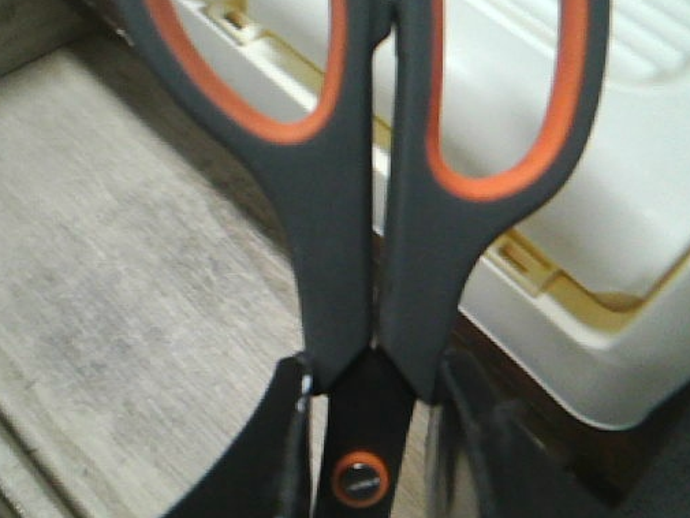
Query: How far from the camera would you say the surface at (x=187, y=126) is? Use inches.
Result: 13 in
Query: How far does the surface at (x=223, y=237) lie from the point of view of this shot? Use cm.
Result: 31 cm
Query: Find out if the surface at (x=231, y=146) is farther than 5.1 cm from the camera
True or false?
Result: True
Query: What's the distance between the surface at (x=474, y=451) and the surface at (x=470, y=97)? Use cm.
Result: 11 cm
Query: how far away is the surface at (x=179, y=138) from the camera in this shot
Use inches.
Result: 13 in
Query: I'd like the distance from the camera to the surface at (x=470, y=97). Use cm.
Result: 17 cm
